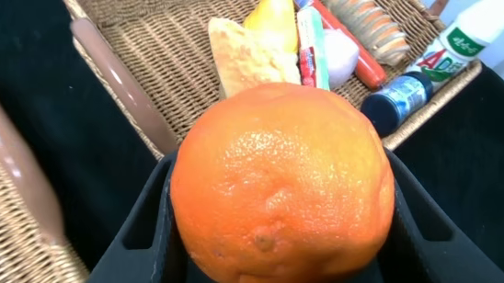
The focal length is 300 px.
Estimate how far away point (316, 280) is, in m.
0.076
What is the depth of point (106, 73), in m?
0.163
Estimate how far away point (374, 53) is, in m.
0.392
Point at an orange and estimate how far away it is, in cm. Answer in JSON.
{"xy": [282, 180], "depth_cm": 7.0}
